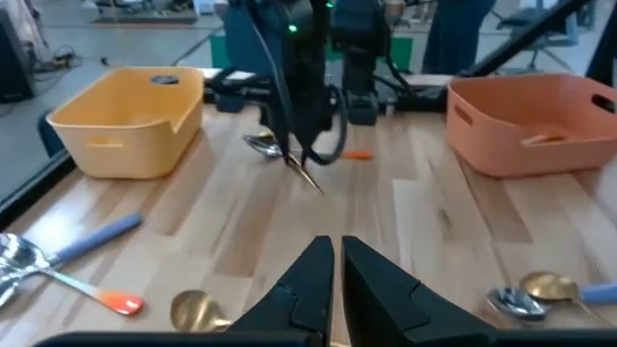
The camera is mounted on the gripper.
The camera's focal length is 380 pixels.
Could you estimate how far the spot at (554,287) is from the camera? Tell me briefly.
12.0 inches, roughly.

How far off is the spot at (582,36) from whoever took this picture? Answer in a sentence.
I'd estimate 92.8 inches.

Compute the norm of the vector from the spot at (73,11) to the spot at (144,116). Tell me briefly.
About 220.6 inches apart.

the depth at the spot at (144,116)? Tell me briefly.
Around 23.8 inches.

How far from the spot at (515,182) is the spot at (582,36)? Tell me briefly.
roughly 99.4 inches

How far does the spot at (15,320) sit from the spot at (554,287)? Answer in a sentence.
It's about 17.3 inches.

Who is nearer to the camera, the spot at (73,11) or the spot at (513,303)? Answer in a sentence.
The spot at (513,303) is closer.

